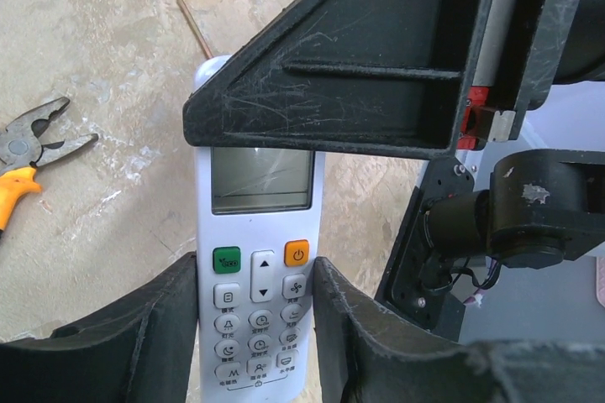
Query: Report the distance the remote control at <261, 180> lies ahead of the fingertips along the gripper's heading. Tell me briefly.
Result: About 1.0 cm.
Query: Need the left-right offset of the remote control at <261, 180> wrt the fingertips. Tell me briefly.
Result: Looks like 0.3 cm to the right.
